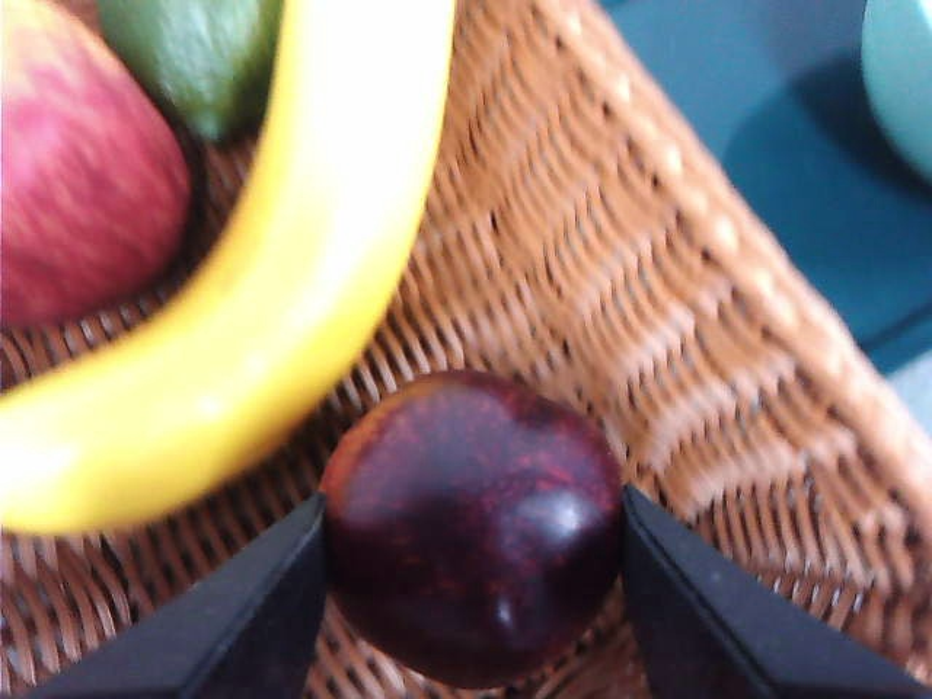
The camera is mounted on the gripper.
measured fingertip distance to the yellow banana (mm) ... 61
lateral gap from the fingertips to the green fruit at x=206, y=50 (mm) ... left by 66
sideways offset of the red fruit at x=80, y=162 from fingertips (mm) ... left by 80
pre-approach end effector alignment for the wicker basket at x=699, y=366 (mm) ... right by 49; up by 15
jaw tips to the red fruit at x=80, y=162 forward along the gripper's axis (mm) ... 32
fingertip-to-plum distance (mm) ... 23
